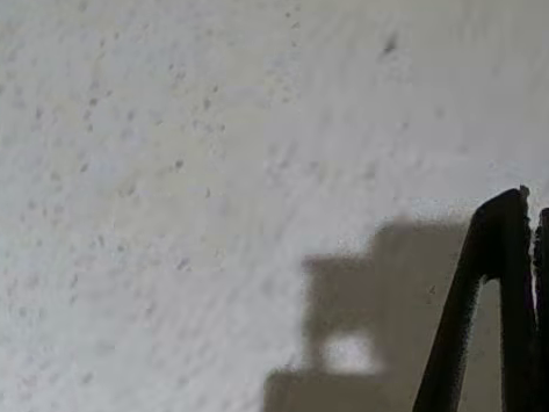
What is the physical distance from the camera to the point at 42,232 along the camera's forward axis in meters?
0.29

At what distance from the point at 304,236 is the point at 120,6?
0.12 metres

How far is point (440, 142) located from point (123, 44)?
0.13 meters

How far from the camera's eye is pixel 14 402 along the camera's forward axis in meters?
0.27

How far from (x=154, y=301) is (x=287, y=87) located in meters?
0.09

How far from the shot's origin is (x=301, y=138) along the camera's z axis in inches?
10.82

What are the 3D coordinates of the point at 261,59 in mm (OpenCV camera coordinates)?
(-3, -54, 291)

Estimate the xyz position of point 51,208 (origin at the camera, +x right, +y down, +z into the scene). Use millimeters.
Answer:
(-75, 2, 289)

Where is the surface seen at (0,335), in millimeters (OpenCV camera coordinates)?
(-88, 44, 276)

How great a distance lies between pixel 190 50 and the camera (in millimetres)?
300

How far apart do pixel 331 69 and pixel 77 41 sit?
99mm

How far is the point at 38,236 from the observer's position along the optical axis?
0.29 meters

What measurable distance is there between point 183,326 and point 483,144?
11.8cm

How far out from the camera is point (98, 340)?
267 mm

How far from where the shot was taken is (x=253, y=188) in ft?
0.89

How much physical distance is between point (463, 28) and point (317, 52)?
0.179 feet

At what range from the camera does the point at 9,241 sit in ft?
0.95

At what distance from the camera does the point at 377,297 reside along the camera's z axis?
0.25 meters
